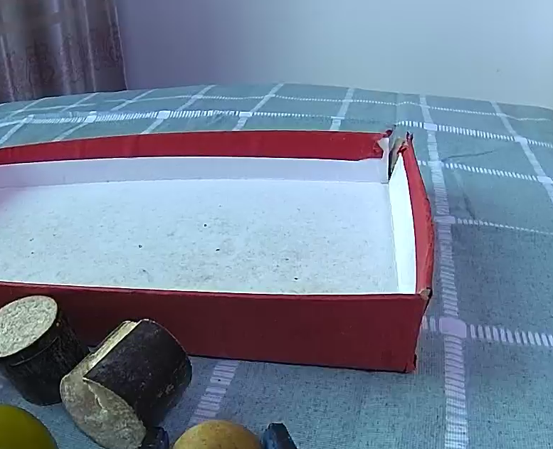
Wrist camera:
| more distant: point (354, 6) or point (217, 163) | point (354, 6) |
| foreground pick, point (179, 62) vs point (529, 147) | point (529, 147) |
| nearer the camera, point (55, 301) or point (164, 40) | point (55, 301) |
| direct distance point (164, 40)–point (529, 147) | 110 cm |
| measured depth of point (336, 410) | 18 cm |
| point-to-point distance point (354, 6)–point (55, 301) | 106 cm |
